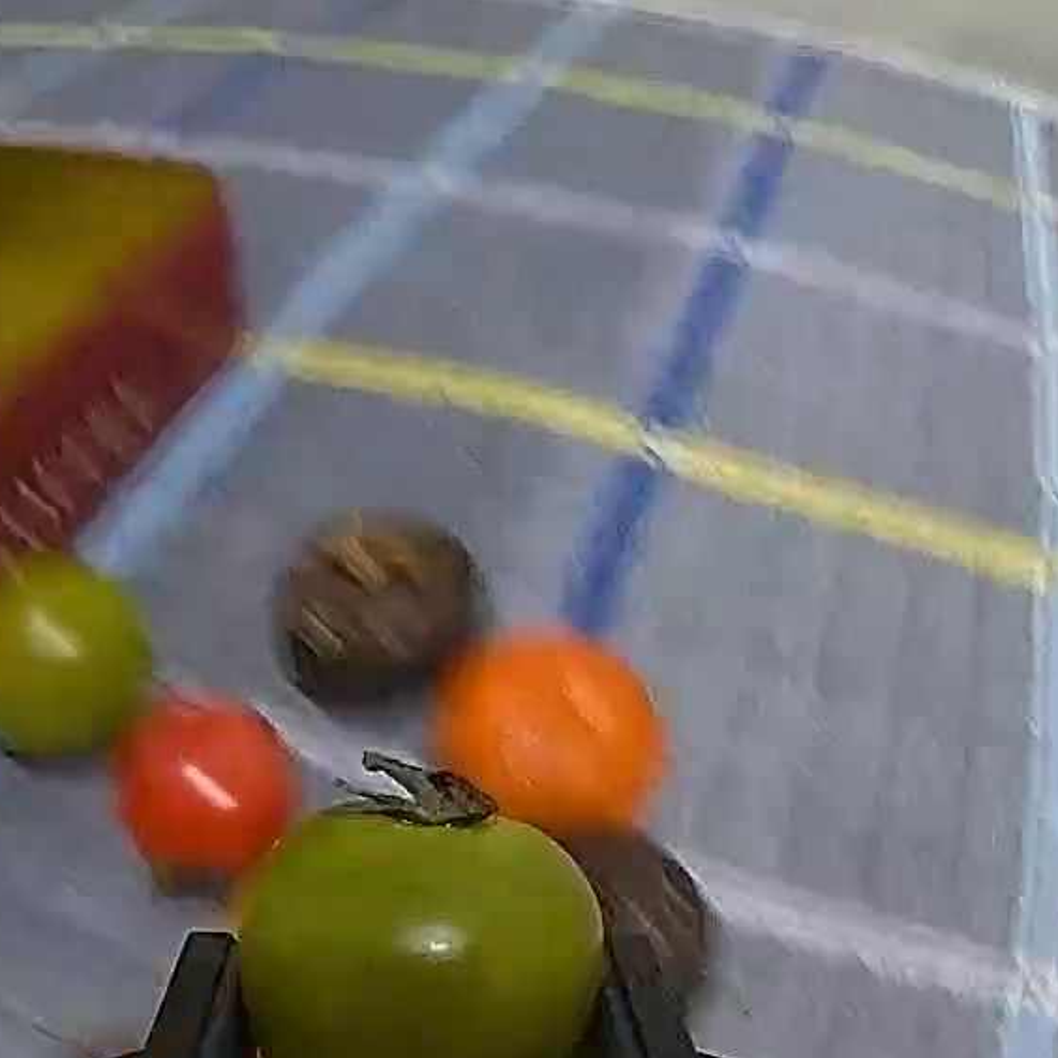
In this frame rotated by 180 degrees, is the green tomato at (51, 661) to the right or left of the dark wrinkled fruit at (385, 593)?
(A) right
(B) left
=> A
Mirror the photo across its vertical centre line. From the green tomato at (51, 661), which way is the orange fruit at (552, 721) now, left or right?
(A) left
(B) right
=> A
With x counting up from the image's left edge, would assigning the dark wrinkled fruit at (385, 593)'s x to the orange fruit at (552, 721) by mistake give an x that is too large or too small?
(A) too small
(B) too large
=> A
